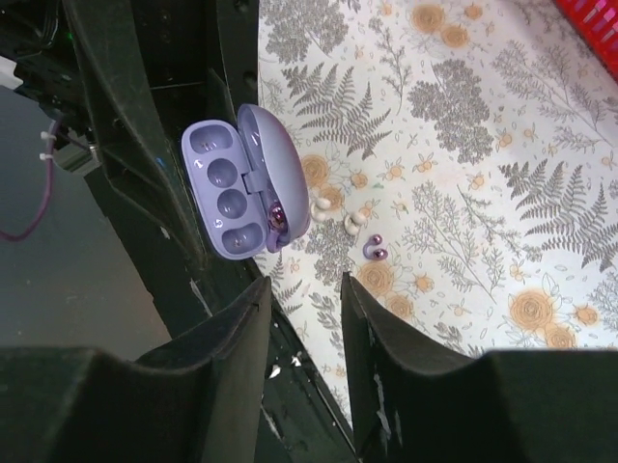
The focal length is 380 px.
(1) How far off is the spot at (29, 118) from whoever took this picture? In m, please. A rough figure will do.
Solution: 0.51 m
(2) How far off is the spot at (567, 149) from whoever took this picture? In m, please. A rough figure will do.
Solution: 0.43 m
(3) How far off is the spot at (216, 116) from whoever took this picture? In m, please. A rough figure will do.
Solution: 0.20 m
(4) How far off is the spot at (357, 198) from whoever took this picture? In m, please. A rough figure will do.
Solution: 0.45 m
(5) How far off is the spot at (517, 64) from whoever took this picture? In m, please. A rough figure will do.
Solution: 0.44 m
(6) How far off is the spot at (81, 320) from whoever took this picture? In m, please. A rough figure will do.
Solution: 0.47 m
